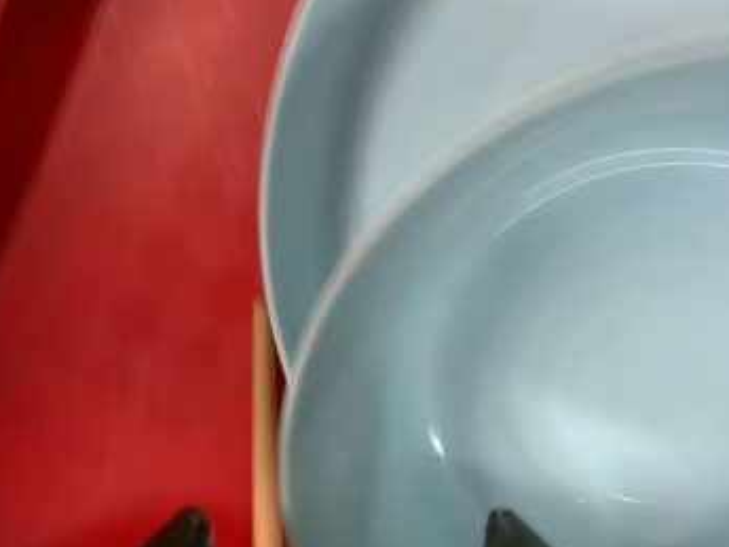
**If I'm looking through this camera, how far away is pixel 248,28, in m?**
0.143

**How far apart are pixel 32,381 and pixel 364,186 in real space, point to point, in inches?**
3.9

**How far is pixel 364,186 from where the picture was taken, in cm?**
12.7

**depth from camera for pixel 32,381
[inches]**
6.5

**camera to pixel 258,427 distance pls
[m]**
0.152

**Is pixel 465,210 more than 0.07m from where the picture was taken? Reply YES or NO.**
YES

